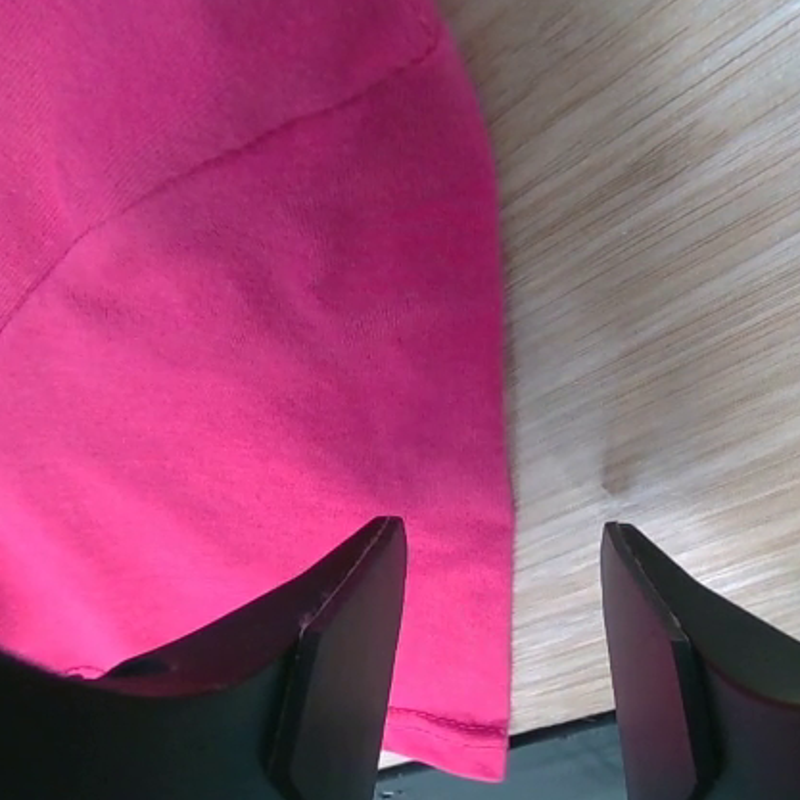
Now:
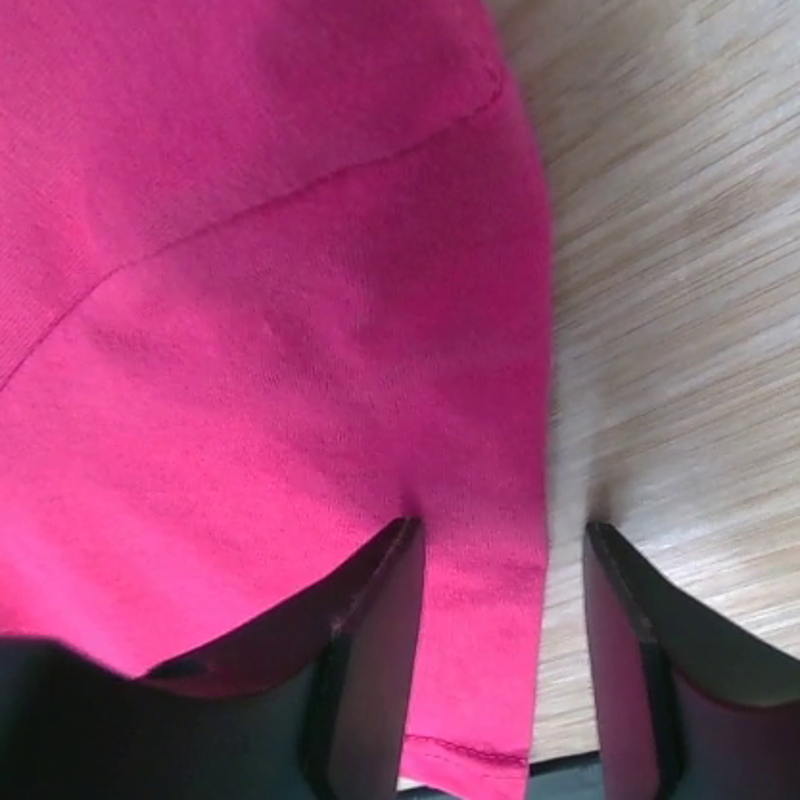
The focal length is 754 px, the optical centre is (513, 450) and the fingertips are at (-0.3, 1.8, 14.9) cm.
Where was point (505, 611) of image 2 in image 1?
[477, 574]
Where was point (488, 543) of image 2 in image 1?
[455, 503]
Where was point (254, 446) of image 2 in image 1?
[226, 410]
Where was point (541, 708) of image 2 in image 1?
[518, 677]
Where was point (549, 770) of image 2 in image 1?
[529, 741]
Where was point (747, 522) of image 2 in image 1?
[703, 478]
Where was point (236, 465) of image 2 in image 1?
[211, 430]
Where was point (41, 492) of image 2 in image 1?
[23, 461]
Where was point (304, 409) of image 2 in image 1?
[271, 370]
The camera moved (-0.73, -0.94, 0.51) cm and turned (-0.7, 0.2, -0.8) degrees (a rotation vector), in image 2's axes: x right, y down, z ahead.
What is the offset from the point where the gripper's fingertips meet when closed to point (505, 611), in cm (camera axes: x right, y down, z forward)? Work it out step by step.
Same point in image 1: (477, 574)
Lens distortion: small
With the camera's turn undone = (477, 574) rotated by (0.7, -0.2, 0.8) degrees = (473, 564)
Disparity in y = 564 − 611 = -47 px
Pixels from centre = 564 − 450 = 114 px
Depth = (focal length × move down − pixels from centre × move ahead) ÷ disparity = (754 × (-0.94) − 114 × 0.51) ÷ (-47) = (-708.76 − 58.14) ÷ (-47) = -766.9 ÷ (-47) = 16.3 cm
Right of the camera = (x − centre x) × depth ÷ focal length = (505 − 513) × 16.3 ÷ 754 = -0.2 cm
Down from the camera = (y − centre y) × depth ÷ focal length = (611 − 450) × 16.3 ÷ 754 = 3.5 cm
From the fingertips = (right, down, depth) − fingertips = (-0.2, 3.5, 16.3) − (-0.3, 1.8, 14.9) = (0.1, 1.7, 1.4) cm
If I closed now, would that point be between the fingertips? no
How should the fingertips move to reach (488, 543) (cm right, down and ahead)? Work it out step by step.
Same point in image 1: (455, 503)
Lens distortion: small
With the camera's turn undone = (455, 503) rotated by (0.7, -0.2, 0.8) degrees = (452, 493)
Disparity in y = 493 − 543 = -50 px
Pixels from centre = 493 − 450 = 43 px
Depth = (focal length × move down − pixels from centre × move ahead) ÷ disparity = (754 × (-0.94) − 43 × 0.51) ÷ (-50) = (-708.76 − 21.93) ÷ (-50) = -730.69 ÷ (-50) = 14.6 cm
Right of the camera = (x − centre x) × depth ÷ focal length = (488 − 513) × 14.6 ÷ 754 = -0.5 cm
Down from the camera = (y − centre y) × depth ÷ focal length = (543 − 450) × 14.6 ÷ 754 = 1.8 cm
From the fingertips = (right, down, depth) − fingertips = (-0.5, 1.8, 14.6) − (-0.3, 1.8, 14.9) = (-0.2, 0.0, -0.3) cm
If I closed now, would that point be between the fingertips? yes
